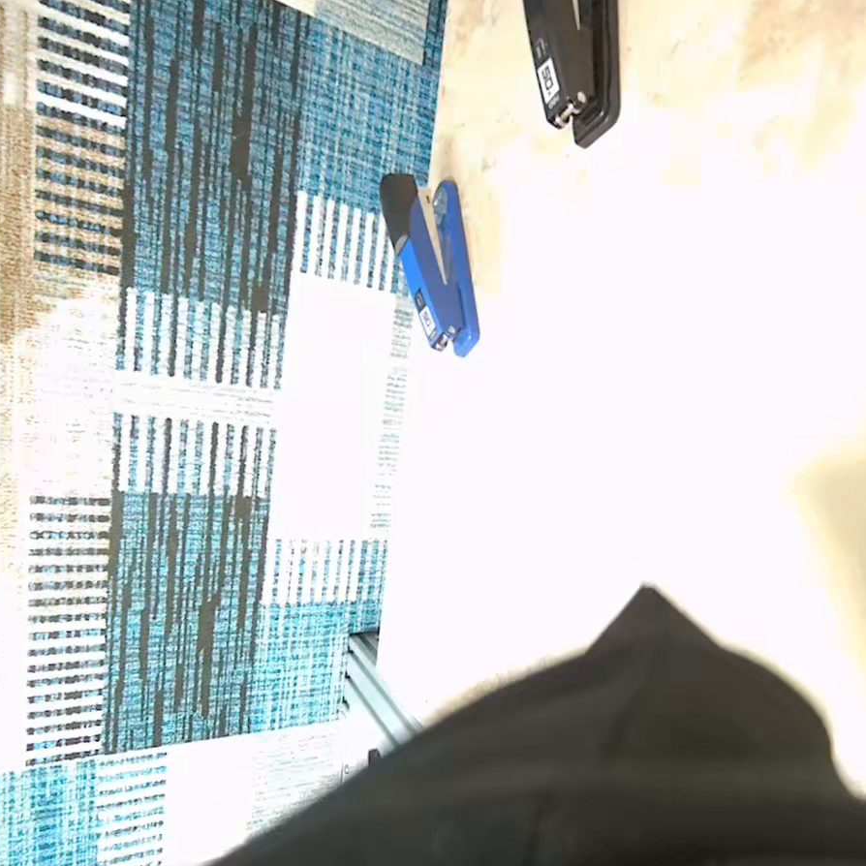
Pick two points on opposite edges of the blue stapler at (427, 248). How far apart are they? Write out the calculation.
Real span ≈ 14.3 cm
Endpoints: (417, 181), (443, 348)
Span in pixels = √((443 − 417)² + (348 − 181)²) = 169 px
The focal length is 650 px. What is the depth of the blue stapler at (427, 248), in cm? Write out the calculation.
Distance = focal length × real span / span in pixels = 650 × 14.3 / 169 = 55.0 cm
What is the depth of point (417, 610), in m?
0.623
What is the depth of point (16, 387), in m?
0.556
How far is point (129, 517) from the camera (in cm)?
62.4
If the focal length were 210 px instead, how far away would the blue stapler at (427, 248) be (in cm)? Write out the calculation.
Distance = focal length × real span / span in pixels = 210 × 14.3 / 169 = 17.8 cm
